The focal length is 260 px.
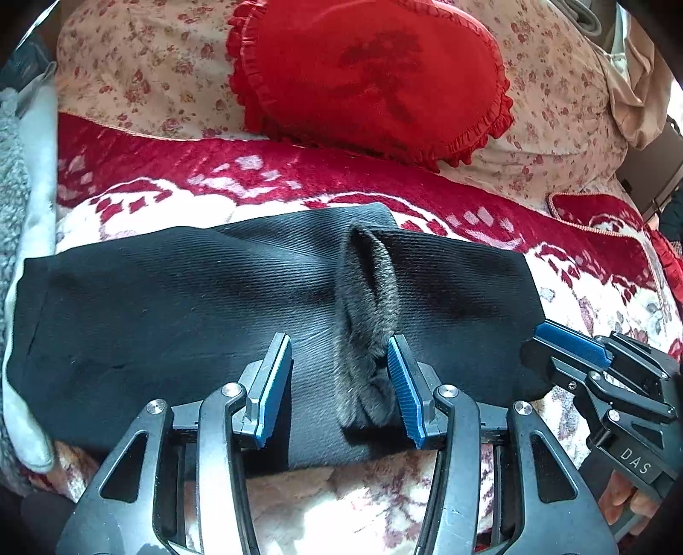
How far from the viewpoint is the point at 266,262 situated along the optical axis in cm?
14.1

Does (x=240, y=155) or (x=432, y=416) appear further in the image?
(x=240, y=155)

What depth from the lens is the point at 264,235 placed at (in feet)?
0.52

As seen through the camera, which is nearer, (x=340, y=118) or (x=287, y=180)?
(x=287, y=180)

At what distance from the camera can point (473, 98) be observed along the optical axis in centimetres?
26.4

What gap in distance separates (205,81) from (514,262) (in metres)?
0.47

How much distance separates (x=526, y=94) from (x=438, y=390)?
0.65m

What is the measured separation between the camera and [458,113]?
0.28m

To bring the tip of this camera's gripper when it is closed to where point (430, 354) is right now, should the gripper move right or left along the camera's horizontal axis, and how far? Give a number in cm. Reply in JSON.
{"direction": "right", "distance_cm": 5.1}

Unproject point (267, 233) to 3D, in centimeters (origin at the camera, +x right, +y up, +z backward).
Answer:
(-4.4, 2.9, -15.9)

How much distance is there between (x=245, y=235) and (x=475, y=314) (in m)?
0.15

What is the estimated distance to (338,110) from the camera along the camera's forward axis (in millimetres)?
273

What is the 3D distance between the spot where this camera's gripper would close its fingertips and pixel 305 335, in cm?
1.7

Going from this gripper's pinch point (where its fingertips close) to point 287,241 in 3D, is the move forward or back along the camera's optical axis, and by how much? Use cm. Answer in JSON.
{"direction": "forward", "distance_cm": 2.7}

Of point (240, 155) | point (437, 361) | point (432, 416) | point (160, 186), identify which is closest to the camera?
point (432, 416)

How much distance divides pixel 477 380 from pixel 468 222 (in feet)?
0.60

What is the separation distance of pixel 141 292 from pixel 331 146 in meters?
0.29

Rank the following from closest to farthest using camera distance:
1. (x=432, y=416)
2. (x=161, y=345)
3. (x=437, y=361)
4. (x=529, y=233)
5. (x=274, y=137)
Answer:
1. (x=432, y=416)
2. (x=161, y=345)
3. (x=437, y=361)
4. (x=529, y=233)
5. (x=274, y=137)

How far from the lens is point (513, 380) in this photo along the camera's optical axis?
0.444 ft

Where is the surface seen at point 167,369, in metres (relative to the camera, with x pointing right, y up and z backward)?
(-0.084, -0.044, -0.104)

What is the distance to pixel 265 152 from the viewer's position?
25.2 cm

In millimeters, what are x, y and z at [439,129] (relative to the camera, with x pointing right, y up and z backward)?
(139, 206, -300)

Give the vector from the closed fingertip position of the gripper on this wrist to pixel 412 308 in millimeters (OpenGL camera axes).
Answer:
(41, 19, -7)

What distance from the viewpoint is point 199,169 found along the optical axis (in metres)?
0.22

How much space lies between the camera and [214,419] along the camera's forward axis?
6.1 cm

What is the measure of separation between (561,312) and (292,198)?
0.30 m

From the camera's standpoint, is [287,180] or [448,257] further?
[287,180]
